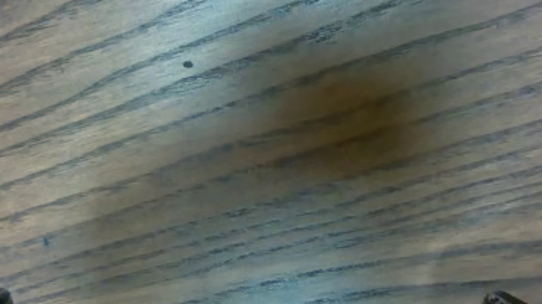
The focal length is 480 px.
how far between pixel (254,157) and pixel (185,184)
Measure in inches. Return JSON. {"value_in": 0.8}
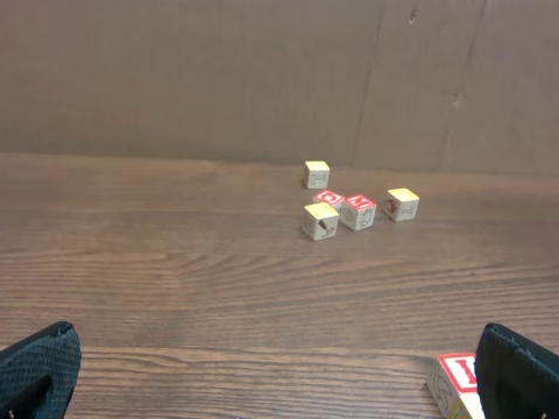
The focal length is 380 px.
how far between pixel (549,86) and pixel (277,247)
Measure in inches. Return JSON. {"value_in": 19.8}
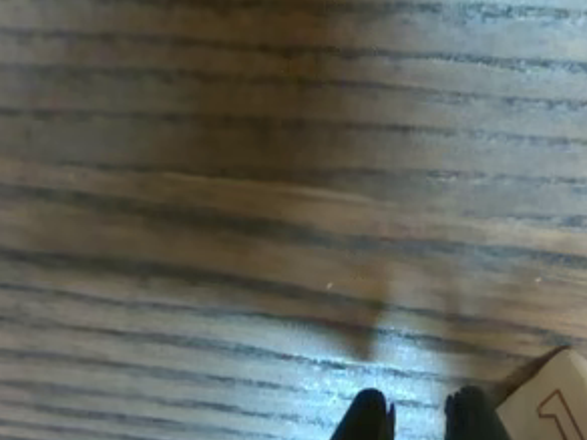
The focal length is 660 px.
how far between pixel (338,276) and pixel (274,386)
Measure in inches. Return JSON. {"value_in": 0.9}
